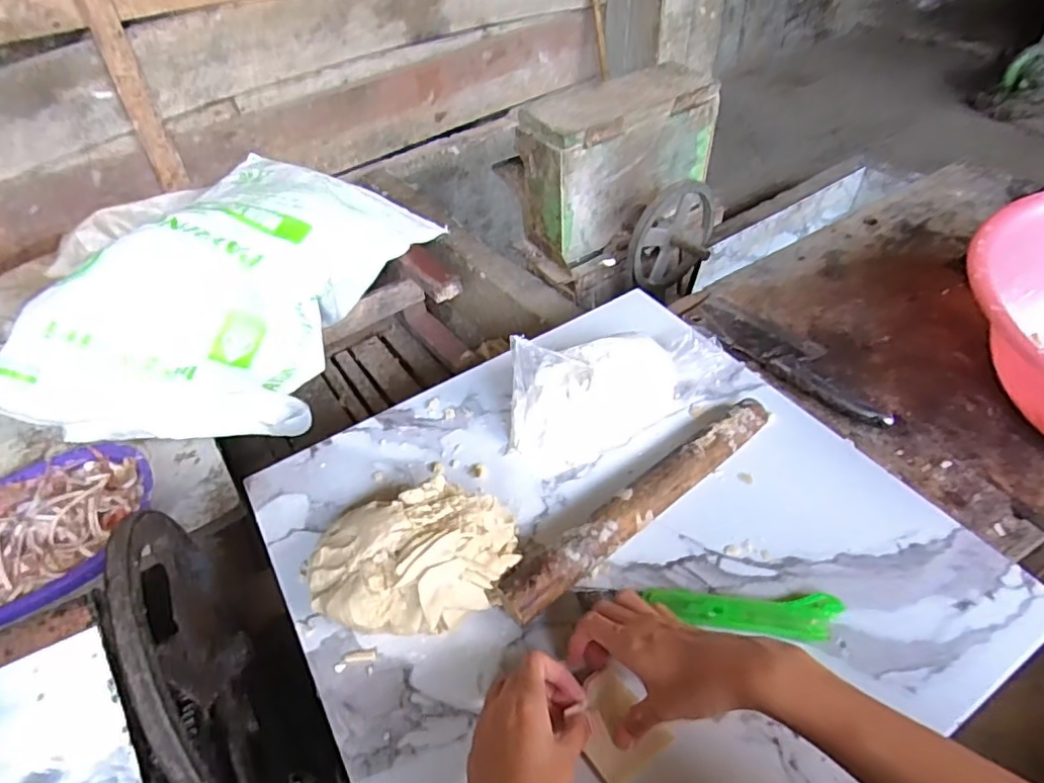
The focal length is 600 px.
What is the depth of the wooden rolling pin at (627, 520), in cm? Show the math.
Opposite edges: (503, 608), (758, 402)
Physical span ≈ 28.0 cm
Apparent span = sqrt((758 - 503)^2 + (608 - 402)^2) = 328 px
Depth = focal length * physical span / apparent span = 600 * 28.0 / 328 = 51.2 cm
